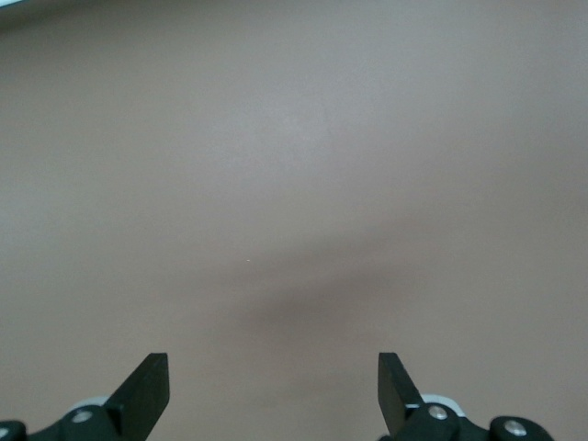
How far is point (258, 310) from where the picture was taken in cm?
57.7

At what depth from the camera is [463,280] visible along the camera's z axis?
567 millimetres

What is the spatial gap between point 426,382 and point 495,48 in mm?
534

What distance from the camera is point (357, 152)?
1.790 ft

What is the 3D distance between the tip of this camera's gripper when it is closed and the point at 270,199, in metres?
0.41

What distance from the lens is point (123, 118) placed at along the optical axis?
21.41 inches

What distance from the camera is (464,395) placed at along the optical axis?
23.20 inches

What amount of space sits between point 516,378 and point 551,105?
0.44 m

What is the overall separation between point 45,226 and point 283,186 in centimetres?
38.8

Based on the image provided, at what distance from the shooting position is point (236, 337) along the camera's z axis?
58.4 cm

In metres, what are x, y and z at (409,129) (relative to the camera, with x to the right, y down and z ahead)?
(0.171, -0.145, 0.540)

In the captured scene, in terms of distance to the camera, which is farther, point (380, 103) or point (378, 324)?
point (378, 324)

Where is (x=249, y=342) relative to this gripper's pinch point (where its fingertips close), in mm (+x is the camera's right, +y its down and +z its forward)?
(-68, 131, 420)

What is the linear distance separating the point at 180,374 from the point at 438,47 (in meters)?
0.66

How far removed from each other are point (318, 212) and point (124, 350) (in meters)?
0.40

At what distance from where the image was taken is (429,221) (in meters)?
0.56

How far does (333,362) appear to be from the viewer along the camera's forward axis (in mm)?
586

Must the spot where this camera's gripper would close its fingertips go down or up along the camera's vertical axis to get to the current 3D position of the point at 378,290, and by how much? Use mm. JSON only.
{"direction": "down", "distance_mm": 44}

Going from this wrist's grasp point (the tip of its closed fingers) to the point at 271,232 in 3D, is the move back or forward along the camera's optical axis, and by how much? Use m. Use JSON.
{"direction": "forward", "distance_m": 0.398}

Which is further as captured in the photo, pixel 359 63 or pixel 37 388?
pixel 37 388

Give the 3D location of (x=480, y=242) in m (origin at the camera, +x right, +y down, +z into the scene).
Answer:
(0.291, 0.028, 0.559)

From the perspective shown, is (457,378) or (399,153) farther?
(457,378)

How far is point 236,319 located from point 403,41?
0.50 meters

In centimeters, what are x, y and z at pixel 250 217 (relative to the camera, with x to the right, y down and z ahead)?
(-7.3, -1.1, 56.0)

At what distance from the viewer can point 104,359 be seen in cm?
59.1
